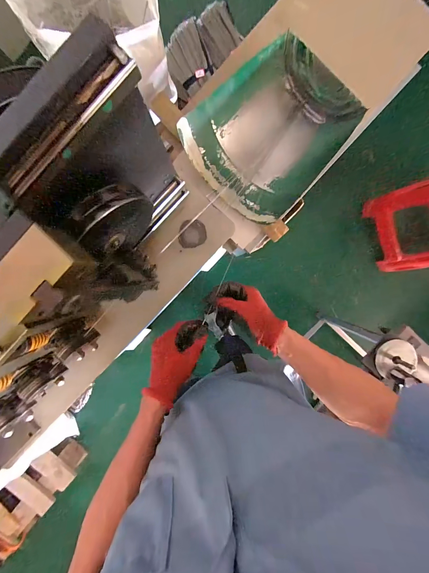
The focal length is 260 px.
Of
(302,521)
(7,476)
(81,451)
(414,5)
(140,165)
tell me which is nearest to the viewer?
(302,521)

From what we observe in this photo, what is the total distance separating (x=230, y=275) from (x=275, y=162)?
0.733m

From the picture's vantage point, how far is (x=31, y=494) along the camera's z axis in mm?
1185

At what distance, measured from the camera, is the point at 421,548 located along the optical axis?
0.152 metres

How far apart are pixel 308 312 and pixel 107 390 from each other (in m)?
1.130

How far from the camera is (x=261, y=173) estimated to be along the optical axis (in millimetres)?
721

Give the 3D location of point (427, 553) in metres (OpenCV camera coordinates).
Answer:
(0.121, 0.152, 0.149)

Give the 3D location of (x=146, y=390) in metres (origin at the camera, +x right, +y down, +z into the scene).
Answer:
(-0.107, 0.164, 0.412)

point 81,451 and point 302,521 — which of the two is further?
point 81,451

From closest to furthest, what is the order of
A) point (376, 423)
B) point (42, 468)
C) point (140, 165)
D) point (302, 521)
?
point (302, 521) → point (376, 423) → point (140, 165) → point (42, 468)

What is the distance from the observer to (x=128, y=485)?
349mm

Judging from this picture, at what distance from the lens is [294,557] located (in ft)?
0.551

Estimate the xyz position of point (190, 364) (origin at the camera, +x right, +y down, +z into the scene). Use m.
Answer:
(-0.039, 0.127, 0.423)

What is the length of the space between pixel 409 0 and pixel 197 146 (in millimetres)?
681

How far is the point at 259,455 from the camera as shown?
0.867 feet

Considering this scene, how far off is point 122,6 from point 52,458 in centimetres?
164.8

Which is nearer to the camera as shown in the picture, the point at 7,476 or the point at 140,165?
the point at 140,165

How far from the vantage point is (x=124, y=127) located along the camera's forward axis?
0.455 metres

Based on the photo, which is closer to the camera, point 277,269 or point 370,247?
point 370,247

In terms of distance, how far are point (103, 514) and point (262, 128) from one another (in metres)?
0.861

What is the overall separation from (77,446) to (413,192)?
1.840m

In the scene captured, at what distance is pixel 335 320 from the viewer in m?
1.320

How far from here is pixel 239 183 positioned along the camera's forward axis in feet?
2.367
